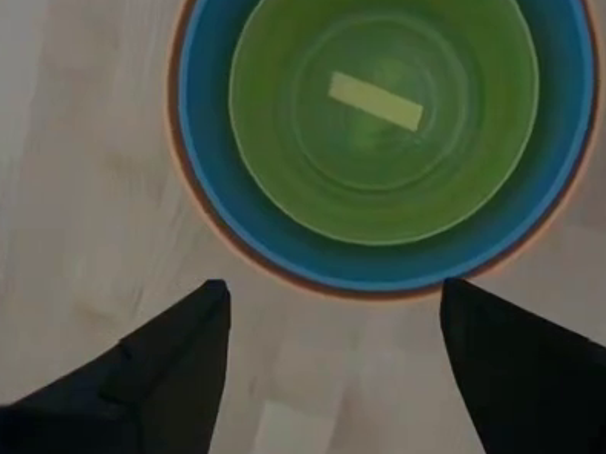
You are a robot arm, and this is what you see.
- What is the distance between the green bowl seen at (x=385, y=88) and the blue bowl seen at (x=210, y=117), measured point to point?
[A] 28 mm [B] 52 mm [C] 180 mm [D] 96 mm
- D
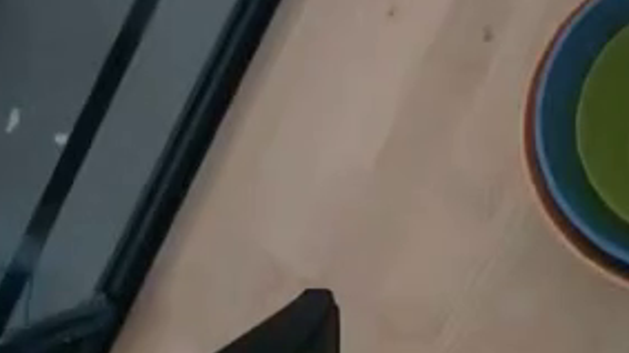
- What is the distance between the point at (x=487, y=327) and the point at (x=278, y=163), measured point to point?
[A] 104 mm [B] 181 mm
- B
